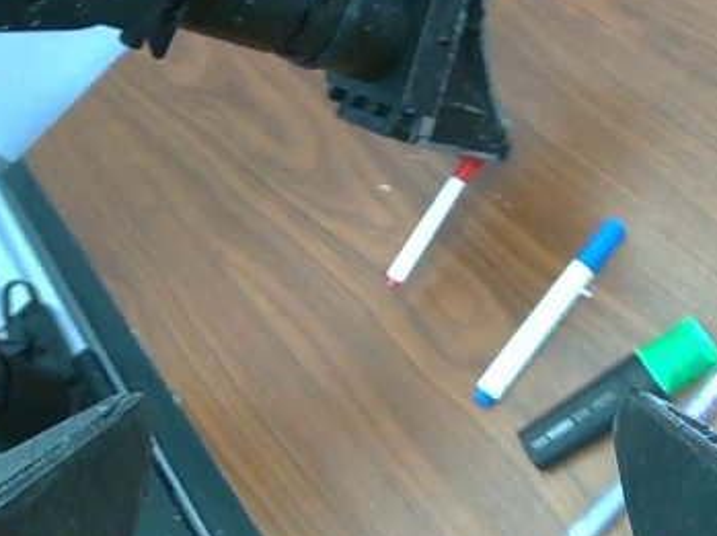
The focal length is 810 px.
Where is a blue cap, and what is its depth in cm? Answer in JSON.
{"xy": [609, 237], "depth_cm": 43.6}
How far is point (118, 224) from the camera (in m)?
0.616
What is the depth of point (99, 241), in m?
0.617
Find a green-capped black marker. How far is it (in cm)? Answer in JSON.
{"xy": [672, 360], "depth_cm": 39.1}
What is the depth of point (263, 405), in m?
0.500
